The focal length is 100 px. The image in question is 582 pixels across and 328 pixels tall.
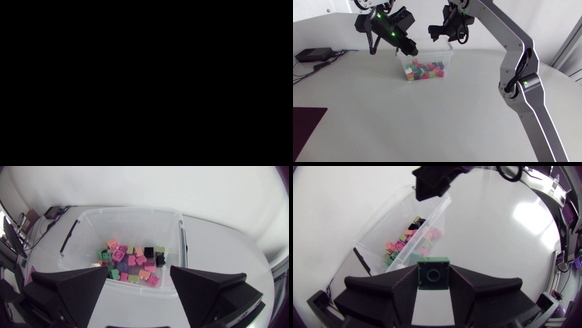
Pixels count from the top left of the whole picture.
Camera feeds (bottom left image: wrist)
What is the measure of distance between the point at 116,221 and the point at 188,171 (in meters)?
0.312

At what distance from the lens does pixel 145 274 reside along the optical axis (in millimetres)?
300

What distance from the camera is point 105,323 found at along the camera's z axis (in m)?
0.247

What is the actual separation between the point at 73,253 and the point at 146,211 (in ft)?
0.734

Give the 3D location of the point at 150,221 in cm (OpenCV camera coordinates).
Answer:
(2.8, -5.2, 26.5)

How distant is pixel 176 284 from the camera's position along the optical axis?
99 millimetres

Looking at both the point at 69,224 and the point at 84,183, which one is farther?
the point at 69,224

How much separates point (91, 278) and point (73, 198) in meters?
0.755

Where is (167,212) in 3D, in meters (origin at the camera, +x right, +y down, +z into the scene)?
(0.064, -0.069, 0.232)

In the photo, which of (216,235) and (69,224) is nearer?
(216,235)

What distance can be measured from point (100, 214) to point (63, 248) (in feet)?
0.453

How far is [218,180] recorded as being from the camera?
249 millimetres

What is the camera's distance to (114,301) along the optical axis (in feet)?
0.953

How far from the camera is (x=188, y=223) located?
16.53 inches

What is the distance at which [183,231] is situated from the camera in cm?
20.5

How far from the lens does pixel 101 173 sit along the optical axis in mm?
382

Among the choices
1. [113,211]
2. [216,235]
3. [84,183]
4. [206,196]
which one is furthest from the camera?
[84,183]
